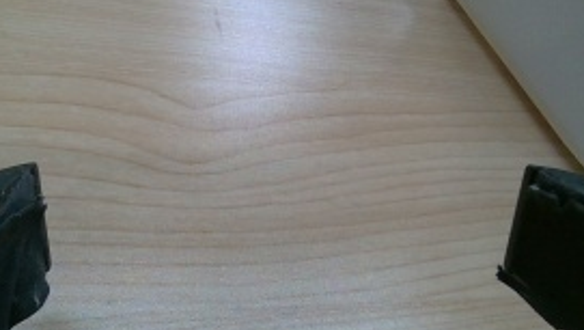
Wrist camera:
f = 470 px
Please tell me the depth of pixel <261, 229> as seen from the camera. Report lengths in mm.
About 132 mm.
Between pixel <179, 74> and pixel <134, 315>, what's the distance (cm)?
Close to 9 cm.
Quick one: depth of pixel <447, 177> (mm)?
About 170 mm.
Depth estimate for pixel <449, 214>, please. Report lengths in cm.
Depth: 16 cm.
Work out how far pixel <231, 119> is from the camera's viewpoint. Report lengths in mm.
Roughly 157 mm from the viewpoint.
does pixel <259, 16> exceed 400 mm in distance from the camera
no
